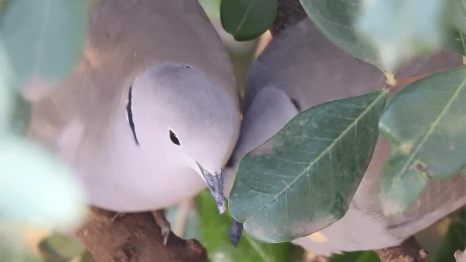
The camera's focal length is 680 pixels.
Would you say the spot at pixel (97,99) lies more than 0.3 metres from where the camera is?
Answer: No.
So how far away from us is the green leaf seen at (308,169) in this picture? Roughly is fine.
Answer: 0.20 metres.
Tell me whether the spot at pixel (312,46) is closer to the camera than the spot at pixel (335,187).
Answer: No.
For the log: distance between the spot at pixel (97,99) and the green leaf seen at (308,169)? Roughly is fine.
Answer: 0.09 metres.
Would you say the spot at pixel (245,205) sits under 0.5 metres away from the camera?
Answer: Yes.
What is the distance between the spot at pixel (335,187) and the spot at pixel (245,205), measured point to point? Roughly is fine.
Answer: 0.03 metres.
